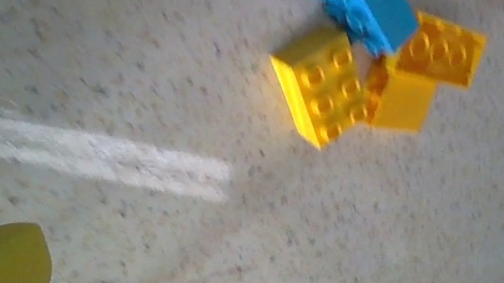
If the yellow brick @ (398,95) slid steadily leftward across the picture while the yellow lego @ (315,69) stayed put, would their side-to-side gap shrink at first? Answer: yes
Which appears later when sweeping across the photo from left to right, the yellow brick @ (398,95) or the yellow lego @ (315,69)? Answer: the yellow brick
